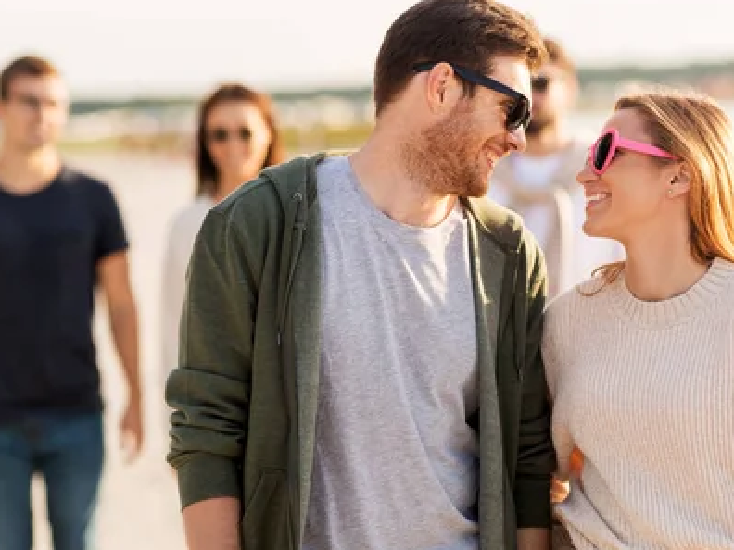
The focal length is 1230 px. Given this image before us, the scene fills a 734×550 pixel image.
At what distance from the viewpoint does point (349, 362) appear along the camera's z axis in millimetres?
2386

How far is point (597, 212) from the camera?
2.61 meters

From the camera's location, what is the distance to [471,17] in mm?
2385

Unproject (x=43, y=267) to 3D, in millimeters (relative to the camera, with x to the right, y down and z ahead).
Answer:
(-1098, -25, 4236)

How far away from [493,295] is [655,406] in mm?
393

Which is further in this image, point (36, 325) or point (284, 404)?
point (36, 325)

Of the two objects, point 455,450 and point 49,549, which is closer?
point 455,450

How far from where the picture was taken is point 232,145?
448 centimetres

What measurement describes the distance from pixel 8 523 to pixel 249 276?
6.92ft

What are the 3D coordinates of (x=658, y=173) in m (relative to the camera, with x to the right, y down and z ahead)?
(0.60, -0.21, 2.51)

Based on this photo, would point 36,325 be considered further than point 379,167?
Yes

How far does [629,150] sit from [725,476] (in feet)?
2.26

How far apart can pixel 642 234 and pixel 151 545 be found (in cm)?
444

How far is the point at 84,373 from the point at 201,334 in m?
2.02

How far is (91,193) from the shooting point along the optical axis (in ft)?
14.5

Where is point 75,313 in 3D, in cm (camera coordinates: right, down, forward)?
(-100, 13, 429)

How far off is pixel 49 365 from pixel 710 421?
8.29 ft

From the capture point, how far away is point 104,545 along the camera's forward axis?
21.0 ft

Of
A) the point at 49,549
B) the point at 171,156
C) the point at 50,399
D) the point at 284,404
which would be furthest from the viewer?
the point at 171,156

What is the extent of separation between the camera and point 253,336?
7.87 ft

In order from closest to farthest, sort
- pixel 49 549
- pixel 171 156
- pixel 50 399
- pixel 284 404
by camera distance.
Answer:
pixel 284 404, pixel 50 399, pixel 49 549, pixel 171 156

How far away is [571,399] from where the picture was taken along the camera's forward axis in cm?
254

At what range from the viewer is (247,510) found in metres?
2.39
